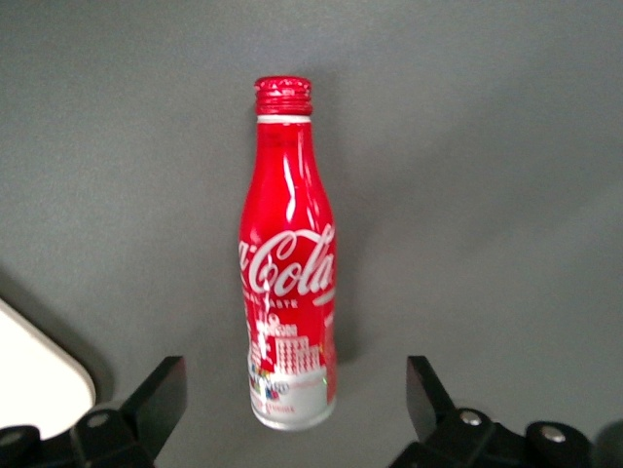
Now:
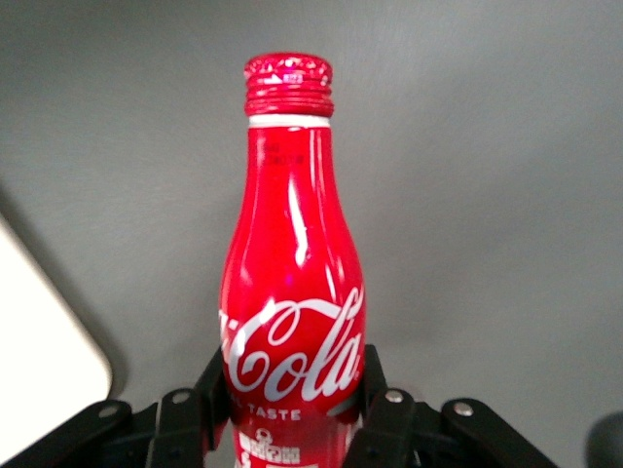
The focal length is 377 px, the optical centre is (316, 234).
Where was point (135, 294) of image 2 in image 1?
[95, 288]
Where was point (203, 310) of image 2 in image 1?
[183, 292]
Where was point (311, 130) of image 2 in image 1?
moved
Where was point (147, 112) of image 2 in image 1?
[49, 45]
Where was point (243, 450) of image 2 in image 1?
moved
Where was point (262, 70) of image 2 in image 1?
moved
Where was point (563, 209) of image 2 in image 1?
[610, 93]
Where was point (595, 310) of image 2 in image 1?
out of view
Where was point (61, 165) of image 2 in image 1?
out of view
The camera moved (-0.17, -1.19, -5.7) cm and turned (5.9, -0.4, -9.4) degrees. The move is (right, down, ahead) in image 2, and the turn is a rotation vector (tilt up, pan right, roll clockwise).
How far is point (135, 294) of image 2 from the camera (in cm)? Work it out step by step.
Same point in image 1: (95, 288)
Lens distortion: small
Without the rotation = (95, 288) rotated by (-5.9, 0.4, 9.4) degrees = (86, 290)
Disparity in x = 86 - 135 = -49 px
Pixels from centre = 86 - 316 = -230 px
Depth = (focal length · move right - pixels from centre · move ahead) / disparity = (377 · (-0.17) - (-230) · (-5.7)) / (-49) = (-64.09 - 1311) / (-49) = -1375.09 / (-49) = 28.1 cm
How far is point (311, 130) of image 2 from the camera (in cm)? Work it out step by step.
Same point in image 1: it moved, so can't triangulate
Estimated depth ≈ 10.8 cm
